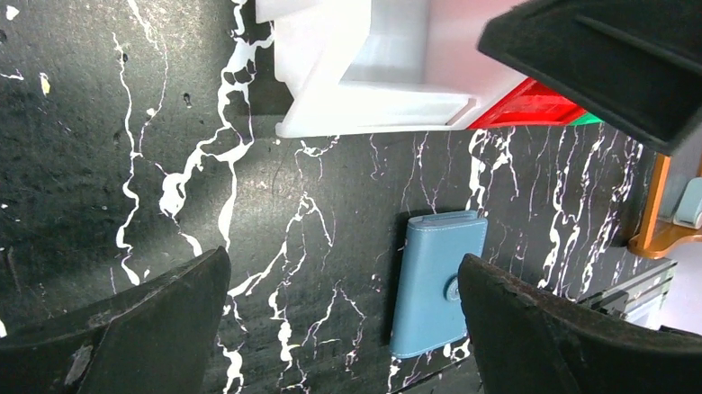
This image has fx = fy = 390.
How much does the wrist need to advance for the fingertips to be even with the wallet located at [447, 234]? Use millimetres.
around 78mm
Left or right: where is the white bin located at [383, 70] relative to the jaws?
right
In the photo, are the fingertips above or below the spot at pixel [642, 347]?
above
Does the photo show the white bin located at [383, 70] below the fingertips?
no
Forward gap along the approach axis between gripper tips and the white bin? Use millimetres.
around 127mm
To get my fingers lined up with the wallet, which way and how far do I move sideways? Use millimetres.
73mm right
